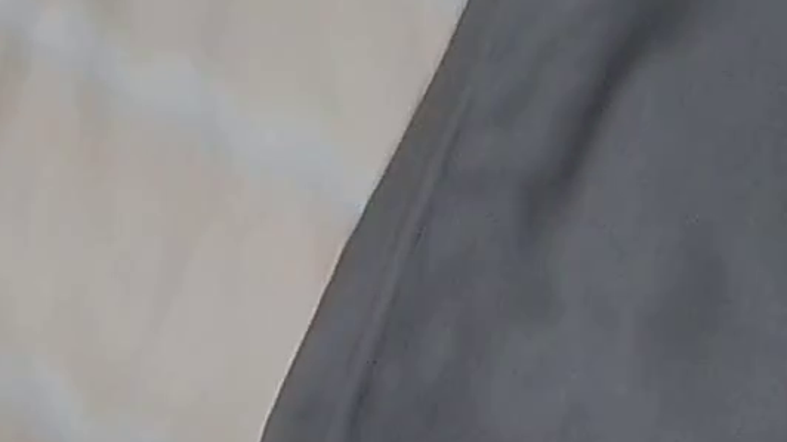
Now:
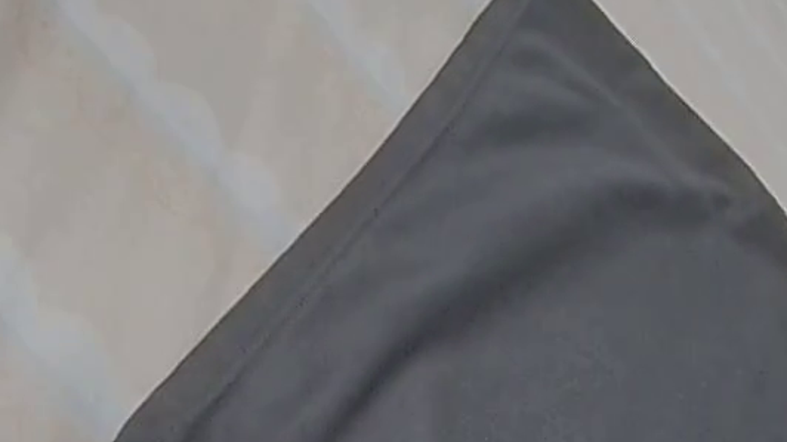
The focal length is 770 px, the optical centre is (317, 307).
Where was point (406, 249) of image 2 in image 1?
out of view
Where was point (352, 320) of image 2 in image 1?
[560, 42]
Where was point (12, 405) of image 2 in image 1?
[254, 207]
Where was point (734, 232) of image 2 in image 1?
out of view
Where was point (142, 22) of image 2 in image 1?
out of view
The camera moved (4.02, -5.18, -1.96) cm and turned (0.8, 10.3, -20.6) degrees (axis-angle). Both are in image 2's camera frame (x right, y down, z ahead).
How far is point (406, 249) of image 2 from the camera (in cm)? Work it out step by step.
Match in image 1: out of view, so can't triangulate
Estimated depth: about 24.7 cm
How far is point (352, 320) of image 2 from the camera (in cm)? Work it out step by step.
Match in image 1: (560, 42)
Lens distortion: too large to triangulate
Estimated depth: about 23.0 cm
